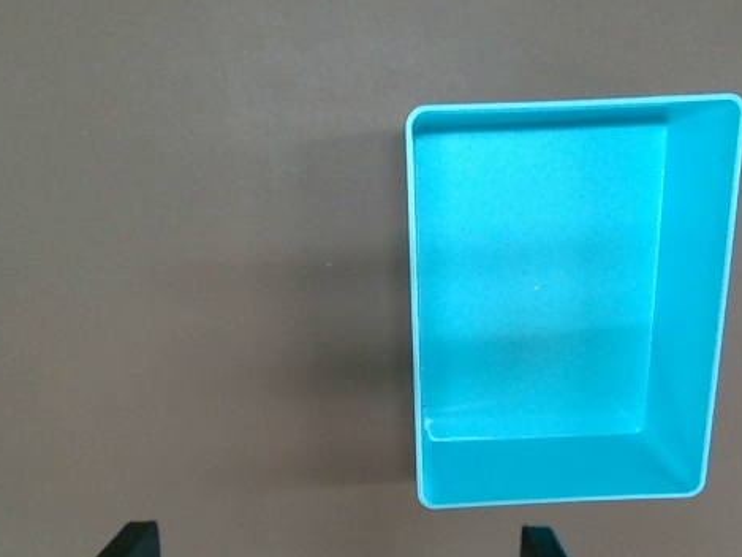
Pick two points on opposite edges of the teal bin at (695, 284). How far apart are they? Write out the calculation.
Physical size ≈ 25.8 cm
Edges: (412, 307), (726, 296)
Size in pixels = √((726 − 412)² + (307 − 296)²) = 314 px
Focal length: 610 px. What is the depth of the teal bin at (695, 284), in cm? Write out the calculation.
Distance from the camera = focal length × physical size / size in pixels = 610 × 25.8 / 314 = 50.1 cm
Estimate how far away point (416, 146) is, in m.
0.528
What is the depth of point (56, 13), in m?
0.499
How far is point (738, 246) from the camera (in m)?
0.554
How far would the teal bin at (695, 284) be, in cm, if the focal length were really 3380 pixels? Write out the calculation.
Distance from the camera = focal length × physical size / size in pixels = 3380 × 25.8 / 314 = 277.7 cm
